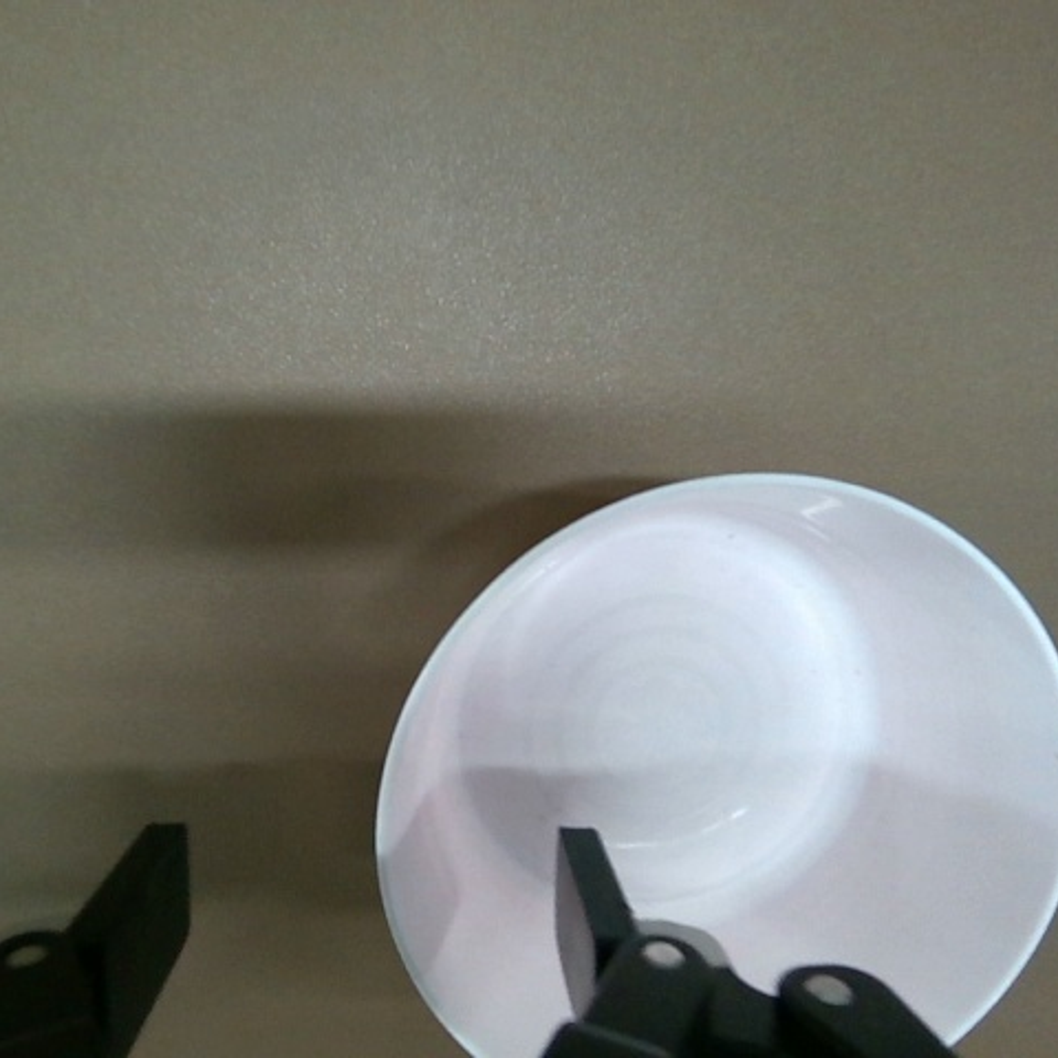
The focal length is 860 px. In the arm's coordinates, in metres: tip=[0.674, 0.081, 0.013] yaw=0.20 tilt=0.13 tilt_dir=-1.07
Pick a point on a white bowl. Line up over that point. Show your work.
White bowl: pixel (768, 677)
Going straight down, the gripper lands at: (374, 801)
Offset right in the picture ≈ 0.084 m
Offset up in the picture ≈ 0.027 m
Picture right, in the arm's axes = (cos(yaw), sin(yaw)) = (cos(0.20), sin(0.20)) = (0.980, 0.199)
Picture up, in the arm's axes = (-sin(yaw), cos(yaw)) = (-0.199, 0.980)
Move = offset right · picture right + offset up · picture up = 0.084 · (0.980, 0.199) + 0.027 · (-0.199, 0.980) = (0.077, 0.043) m
New position = tip + move = (0.674, 0.081) + (0.077, 0.043) = (0.751, 0.124) m
Length of the move = √(0.077² + 0.043²) = 0.088 m
Lined up already (within 0.02 m)? 0.088 ≥ 0.02, so no
